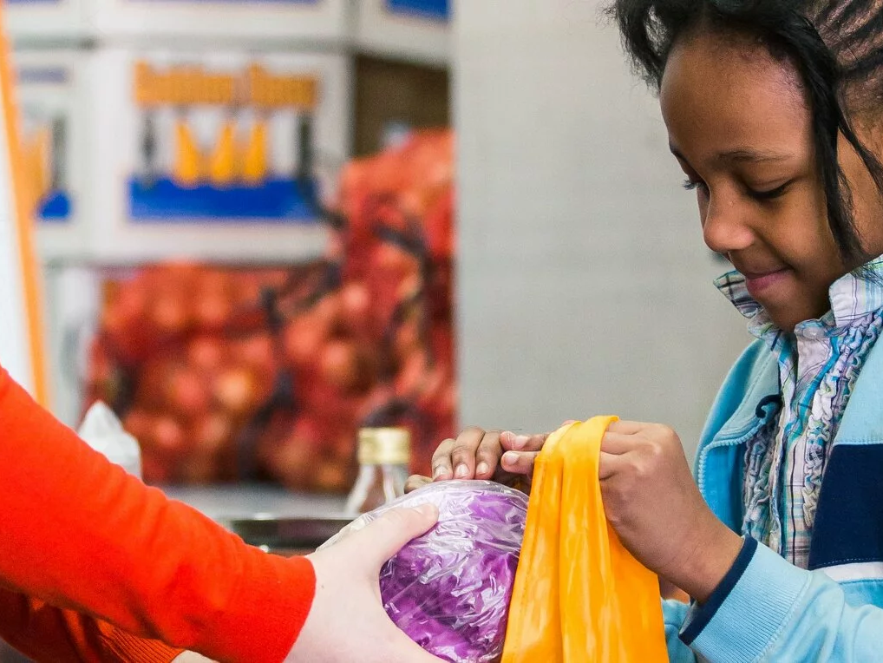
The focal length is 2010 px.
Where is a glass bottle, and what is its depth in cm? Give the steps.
Pixel: (380, 469)
Edge pixels: (356, 515), (395, 429)
Span in pixels = √((395 − 356)² + (515 − 429)²) = 94 px
Actual span ≈ 8.1 cm
Distance from the camera = focal length × actual span / span in pixels = 2010 × 8.1 / 94 = 173.2 cm
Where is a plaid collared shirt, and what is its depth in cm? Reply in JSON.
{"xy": [827, 375], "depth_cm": 129.4}
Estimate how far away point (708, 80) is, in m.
1.249
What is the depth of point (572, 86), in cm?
231.5
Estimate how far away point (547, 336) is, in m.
2.346
